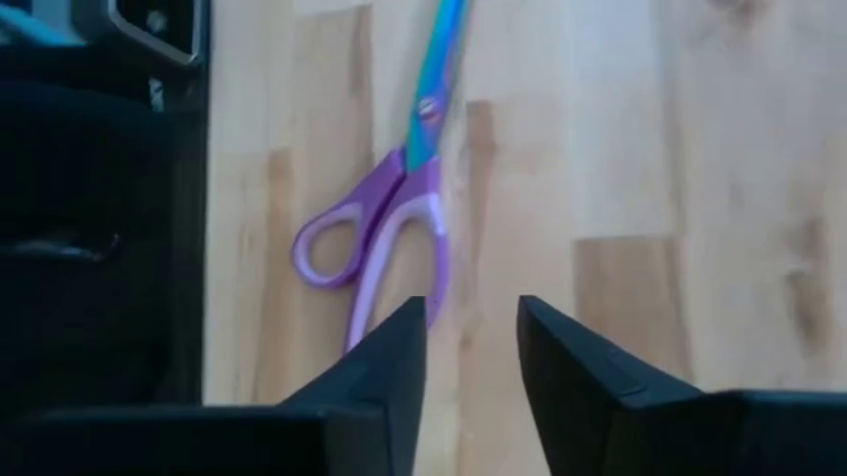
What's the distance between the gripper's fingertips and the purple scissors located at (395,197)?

4 inches

